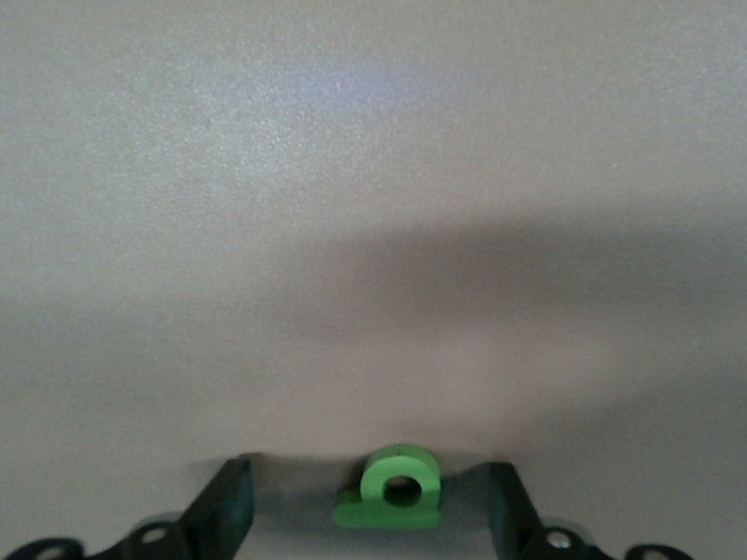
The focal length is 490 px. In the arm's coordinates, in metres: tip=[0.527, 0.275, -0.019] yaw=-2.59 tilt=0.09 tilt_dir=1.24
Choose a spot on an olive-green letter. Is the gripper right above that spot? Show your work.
Olive-green letter: pixel (399, 491)
Spot straight below the gripper: (373, 480)
Error right in the image: about 0.010 m
Error up in the image: about 0.005 m (measured in the arm's xy plane; from this camera angle, the point appears below the landing spot)
Image right, in the arm's axes = (cos(yaw), sin(yaw)) = (cos(-2.59), sin(-2.59)) = (-0.852, -0.524)
Image up, in the arm's axes = (-sin(yaw), cos(yaw)) = (0.524, -0.852)
Move = error right * image right + error up * image up = 0.010 * (-0.852, -0.524) + 0.005 * (0.524, -0.852) = (-0.006, -0.010) m
Target = tip + move = (0.527, 0.275) + (-0.006, -0.010) = (0.521, 0.265) m
Length of the move = sqrt((-0.006)^2 + (-0.010)^2) = 0.012 m
Lined up (within 0.02 m)? 0.012 < 0.02, so yes
